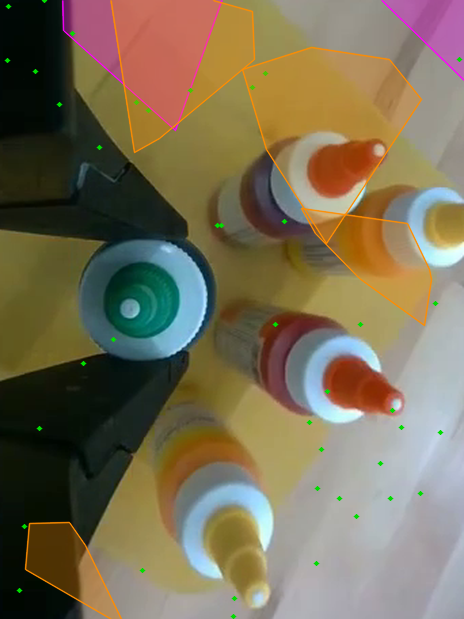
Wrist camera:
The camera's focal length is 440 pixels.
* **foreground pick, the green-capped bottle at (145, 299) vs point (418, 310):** the green-capped bottle at (145, 299)
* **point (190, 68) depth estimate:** 21.0 centimetres
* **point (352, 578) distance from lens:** 25.6 centimetres
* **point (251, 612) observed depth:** 24.2 centimetres
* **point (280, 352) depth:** 14.8 centimetres
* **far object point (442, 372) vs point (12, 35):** point (442, 372)
